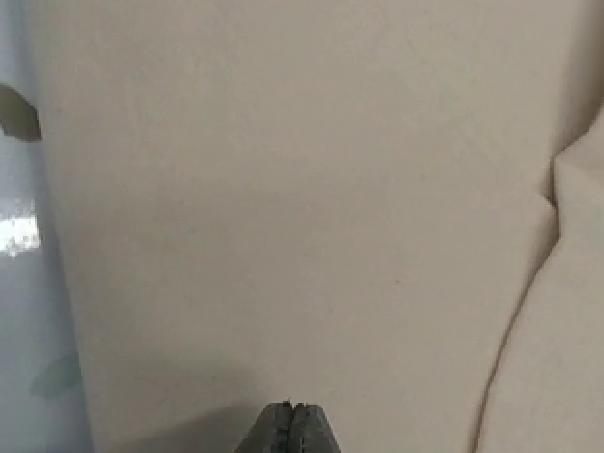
farther from camera: the spot at pixel (x=544, y=343) than the spot at pixel (x=43, y=151)? Answer yes or no. Yes
how far apart the spot at pixel (x=167, y=2) and the spot at pixel (x=544, y=343)
Use centimeters. My estimate is 13.4 centimeters.
Estimate how far from the lens the spot at pixel (x=26, y=417) is. Use centimeters. Depth: 15.4 centimeters.
How far away from the viewer does the spot at pixel (x=148, y=215) sit? Use centimeters. Roughly 16.5 centimeters from the viewpoint.
Depth to the spot at pixel (x=337, y=392), please. Use centimeters. Around 18.0 centimeters.
distance camera the spot at pixel (x=68, y=99)
Use centimeters. It's roughly 16.1 centimeters from the lens.
Tell me how far it is between the spot at pixel (x=26, y=417) and the spot at pixel (x=68, y=99). Use centimeters. ~6.6 centimeters
What's the z-distance of the spot at pixel (x=167, y=2) from the camera? Use centimeters. It's roughly 17.1 centimeters from the lens.
